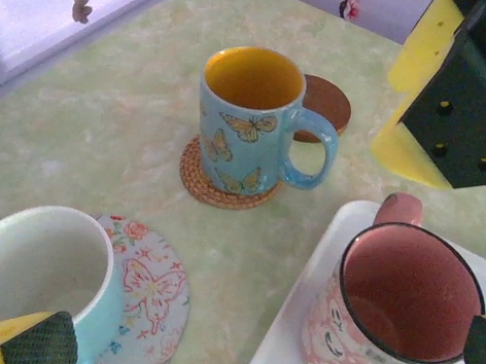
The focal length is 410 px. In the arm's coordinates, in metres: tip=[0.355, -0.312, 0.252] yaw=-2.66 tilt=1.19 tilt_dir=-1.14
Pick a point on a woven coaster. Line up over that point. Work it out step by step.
Woven coaster: at (212, 188)
Where the gripper would land: below the image
Error right in the image ~ -0.031 m
Error up in the image ~ 0.207 m
Image right, in the arm's axes = (cos(yaw), sin(yaw)) = (cos(-2.66), sin(-2.66)) = (-0.886, -0.463)
Image up, in the arm's axes = (-sin(yaw), cos(yaw)) = (0.463, -0.886)
Move = error right * image right + error up * image up = -0.031 * (-0.886, -0.463) + 0.207 * (0.463, -0.886) = (0.123, -0.169) m
Goal = tip + move = (0.355, -0.312) + (0.123, -0.169) = (0.478, -0.481) m
Length of the move = sqrt(0.123**2 + (-0.169)**2) = 0.209 m
Lined up to begin with (within 0.02 m)? 0.209 >= 0.02, so no
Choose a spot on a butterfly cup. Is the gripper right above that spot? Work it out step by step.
Butterfly cup: at (248, 121)
Where the gripper would land: below the image
Error right in the image ~ -0.003 m
Error up in the image ~ 0.195 m
Image right, in the arm's axes = (cos(yaw), sin(yaw)) = (cos(-2.66), sin(-2.66)) = (-0.886, -0.463)
Image up, in the arm's axes = (-sin(yaw), cos(yaw)) = (0.463, -0.886)
Move = error right * image right + error up * image up = -0.003 * (-0.886, -0.463) + 0.195 * (0.463, -0.886) = (0.093, -0.171) m
Goal = tip + move = (0.355, -0.312) + (0.093, -0.171) = (0.448, -0.483) m
Length of the move = sqrt(0.093**2 + (-0.171)**2) = 0.195 m
Lined up (within 0.02 m)? 0.195 >= 0.02, so no
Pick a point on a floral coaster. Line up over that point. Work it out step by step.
Floral coaster: at (155, 292)
Where the gripper would land: below the image
Error right in the image ~ -0.068 m
Error up in the image ~ 0.100 m
Image right, in the arm's axes = (cos(yaw), sin(yaw)) = (cos(-2.66), sin(-2.66)) = (-0.886, -0.463)
Image up, in the arm's axes = (-sin(yaw), cos(yaw)) = (0.463, -0.886)
Move = error right * image right + error up * image up = -0.068 * (-0.886, -0.463) + 0.100 * (0.463, -0.886) = (0.107, -0.057) m
Goal = tip + move = (0.355, -0.312) + (0.107, -0.057) = (0.462, -0.369) m
Length of the move = sqrt(0.107**2 + (-0.057)**2) = 0.121 m
Lined up to begin with (within 0.02 m)? 0.121 >= 0.02, so no
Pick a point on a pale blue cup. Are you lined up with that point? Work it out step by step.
Pale blue cup: at (37, 276)
Where the gripper would land: below the image
Error right in the image ~ -0.145 m
Error up in the image ~ 0.088 m
Image right, in the arm's axes = (cos(yaw), sin(yaw)) = (cos(-2.66), sin(-2.66)) = (-0.886, -0.463)
Image up, in the arm's axes = (-sin(yaw), cos(yaw)) = (0.463, -0.886)
Move = error right * image right + error up * image up = -0.145 * (-0.886, -0.463) + 0.088 * (0.463, -0.886) = (0.169, -0.011) m
Goal = tip + move = (0.355, -0.312) + (0.169, -0.011) = (0.524, -0.323) m
Length of the move = sqrt(0.169**2 + (-0.011)**2) = 0.169 m
Lined up (within 0.02 m)? 0.169 >= 0.02, so no
